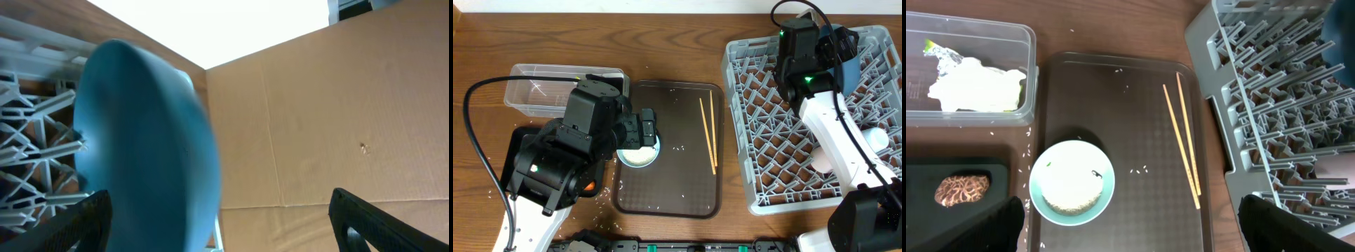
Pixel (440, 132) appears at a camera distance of 16.6 inches.
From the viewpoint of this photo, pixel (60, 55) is 9.6 inches away.
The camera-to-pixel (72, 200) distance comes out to 9.8 inches.
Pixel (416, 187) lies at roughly 16.9 inches from the camera.
